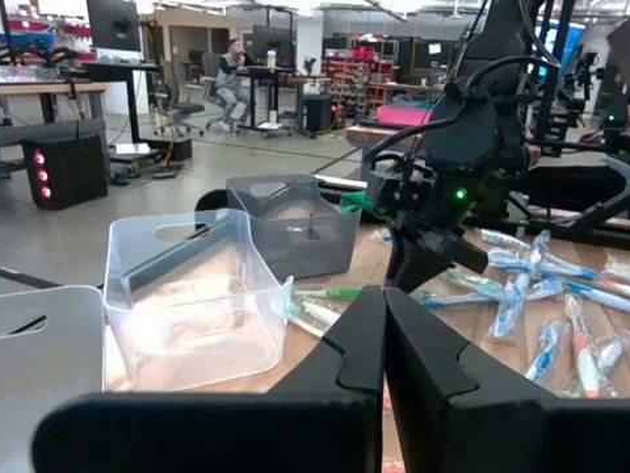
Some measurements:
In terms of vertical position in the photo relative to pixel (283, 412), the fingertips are further up.
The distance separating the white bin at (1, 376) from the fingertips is 13 inches.
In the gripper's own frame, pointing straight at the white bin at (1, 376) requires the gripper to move down.
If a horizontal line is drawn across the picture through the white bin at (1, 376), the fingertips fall above it.
